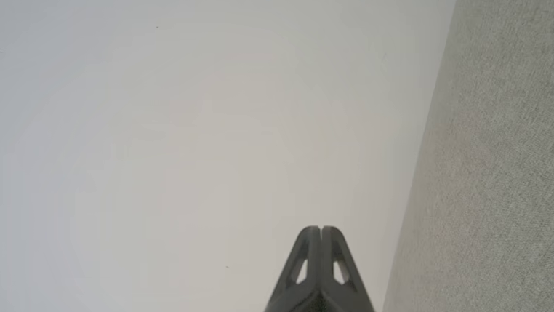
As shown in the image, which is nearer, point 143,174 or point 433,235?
point 433,235

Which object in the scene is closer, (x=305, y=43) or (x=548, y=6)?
(x=548, y=6)

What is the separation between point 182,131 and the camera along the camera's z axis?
0.534 meters

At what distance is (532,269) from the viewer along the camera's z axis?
17.8 centimetres

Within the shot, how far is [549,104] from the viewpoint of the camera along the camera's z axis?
0.171m

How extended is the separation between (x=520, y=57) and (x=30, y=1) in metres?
0.543

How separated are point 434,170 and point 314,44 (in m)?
0.243

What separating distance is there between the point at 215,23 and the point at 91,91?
19.4cm

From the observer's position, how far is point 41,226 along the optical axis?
58.9 centimetres

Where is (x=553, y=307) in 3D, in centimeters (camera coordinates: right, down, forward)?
(14.0, 7.7, 16.1)

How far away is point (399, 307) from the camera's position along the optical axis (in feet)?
1.464

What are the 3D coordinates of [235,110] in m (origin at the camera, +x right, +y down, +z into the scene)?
(-0.057, -0.064, 0.523)

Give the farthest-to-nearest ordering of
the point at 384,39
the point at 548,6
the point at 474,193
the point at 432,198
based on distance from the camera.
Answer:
the point at 384,39
the point at 432,198
the point at 474,193
the point at 548,6

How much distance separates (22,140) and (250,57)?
343mm

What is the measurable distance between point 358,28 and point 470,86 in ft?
0.795

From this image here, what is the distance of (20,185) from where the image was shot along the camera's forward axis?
56.4 centimetres

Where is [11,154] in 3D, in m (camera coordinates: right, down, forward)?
(-0.378, -0.001, 0.547)

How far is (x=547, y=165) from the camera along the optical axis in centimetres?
17.1

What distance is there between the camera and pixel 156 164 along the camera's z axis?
55.2cm

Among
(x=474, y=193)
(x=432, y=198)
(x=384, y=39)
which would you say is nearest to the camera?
(x=474, y=193)

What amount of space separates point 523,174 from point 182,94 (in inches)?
17.12

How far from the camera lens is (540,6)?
18.3 centimetres

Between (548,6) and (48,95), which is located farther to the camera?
(48,95)
